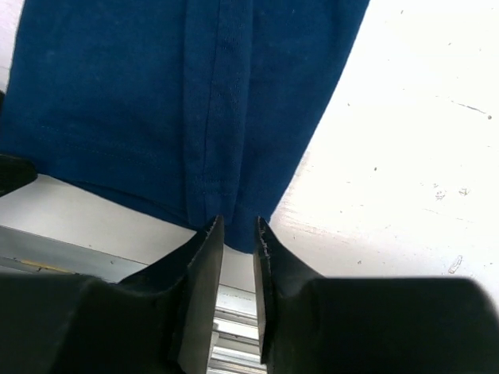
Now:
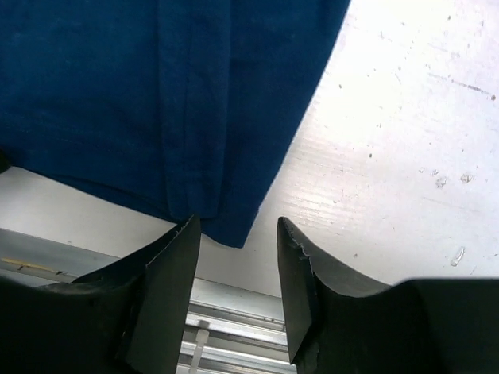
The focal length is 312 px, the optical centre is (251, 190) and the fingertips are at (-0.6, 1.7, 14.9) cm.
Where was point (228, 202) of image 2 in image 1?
[242, 211]
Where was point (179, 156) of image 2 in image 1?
[200, 168]
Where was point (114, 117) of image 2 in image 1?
[139, 130]
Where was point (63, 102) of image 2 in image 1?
[91, 115]
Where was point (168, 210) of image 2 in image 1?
[186, 217]
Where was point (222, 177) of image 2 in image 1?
[238, 187]
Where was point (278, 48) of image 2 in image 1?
[292, 69]
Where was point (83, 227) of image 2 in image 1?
[103, 232]
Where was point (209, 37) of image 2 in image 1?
[231, 60]
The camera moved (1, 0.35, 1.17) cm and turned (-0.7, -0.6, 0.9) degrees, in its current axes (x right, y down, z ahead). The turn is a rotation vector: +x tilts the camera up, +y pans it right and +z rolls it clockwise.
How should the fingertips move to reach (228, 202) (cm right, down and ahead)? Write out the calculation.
Same point in image 1: (242, 211)
Lens distortion: small
Corrected for the turn = (242, 211) rotated by (0.7, 0.6, -0.9) degrees = (246, 207)
Disparity in x = 246 - 228 = 18 px
Pixels from centre = 246 - 251 = -5 px
Depth = (focal length * move right - pixels from centre * move ahead) / disparity = (312 * 1 - (-5) * 1.17) / 18 = (312 - (-5.85)) / 18 = 317.85 / 18 = 17.7 cm
Right of the camera = (x - centre x) * depth / focal length = (228 - 251) * 17.7 / 312 = -1.3 cm
Down from the camera = (y - centre y) * depth / focal length = (202 - 190) * 17.7 / 312 = 0.7 cm
Offset = (right, down, depth) - fingertips = (-1.3, 0.7, 17.7) - (-0.6, 1.7, 14.9) = (-0.7, -1.0, 2.8) cm
Would closing now pinch that exact spot? no
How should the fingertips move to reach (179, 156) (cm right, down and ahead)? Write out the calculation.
Same point in image 1: (200, 168)
Lens distortion: small
Corrected for the turn = (200, 168) rotated by (0.7, 0.6, -0.9) degrees = (203, 165)
Disparity in x = 203 - 179 = 24 px
Pixels from centre = 203 - 251 = -48 px
Depth = (focal length * move right - pixels from centre * move ahead) / disparity = (312 * 1 - (-48) * 1.17) / 24 = (312 - (-56.16)) / 24 = 368.16 / 24 = 15.3 cm
Right of the camera = (x - centre x) * depth / focal length = (179 - 251) * 15.3 / 312 = -3.5 cm
Down from the camera = (y - centre y) * depth / focal length = (156 - 190) * 15.3 / 312 = -1.7 cm
Offset = (right, down, depth) - fingertips = (-3.5, -1.7, 15.3) - (-0.6, 1.7, 14.9) = (-2.9, -3.4, 0.4) cm
Would closing now pinch that exact spot? no
